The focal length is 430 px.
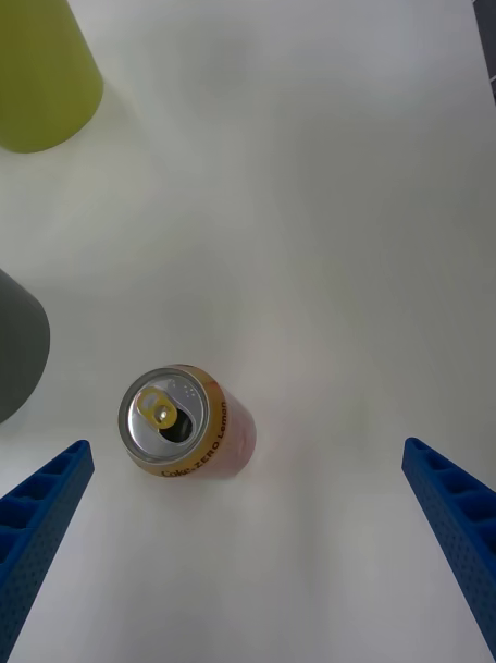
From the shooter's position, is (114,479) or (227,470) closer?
(227,470)

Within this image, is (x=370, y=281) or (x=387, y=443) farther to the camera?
(x=370, y=281)

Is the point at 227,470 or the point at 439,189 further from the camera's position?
the point at 439,189

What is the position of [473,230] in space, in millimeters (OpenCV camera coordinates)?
(201, -90, 376)

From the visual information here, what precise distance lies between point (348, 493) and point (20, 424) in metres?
0.297

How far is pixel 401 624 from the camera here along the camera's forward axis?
29.0cm

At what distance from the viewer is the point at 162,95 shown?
50.5 centimetres

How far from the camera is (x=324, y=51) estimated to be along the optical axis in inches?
18.90

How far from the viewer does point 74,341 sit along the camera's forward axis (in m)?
0.413

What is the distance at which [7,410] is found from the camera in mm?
390

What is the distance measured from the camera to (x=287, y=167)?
0.435m

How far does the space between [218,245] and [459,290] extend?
0.730ft

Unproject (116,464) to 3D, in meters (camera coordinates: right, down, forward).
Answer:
(-0.111, 0.113, 0.363)

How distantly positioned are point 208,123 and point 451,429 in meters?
0.397

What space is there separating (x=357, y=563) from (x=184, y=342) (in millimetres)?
225

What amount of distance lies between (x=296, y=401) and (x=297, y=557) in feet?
0.382

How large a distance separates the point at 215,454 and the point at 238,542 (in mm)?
123

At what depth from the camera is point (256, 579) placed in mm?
315

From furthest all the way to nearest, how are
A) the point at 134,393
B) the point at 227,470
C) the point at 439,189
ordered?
the point at 439,189
the point at 227,470
the point at 134,393

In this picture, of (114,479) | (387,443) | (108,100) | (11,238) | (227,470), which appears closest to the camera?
(227,470)

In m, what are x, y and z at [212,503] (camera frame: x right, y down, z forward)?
(-0.028, 0.136, 0.339)

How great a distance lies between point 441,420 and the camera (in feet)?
1.077

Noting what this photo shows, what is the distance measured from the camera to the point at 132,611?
324 mm
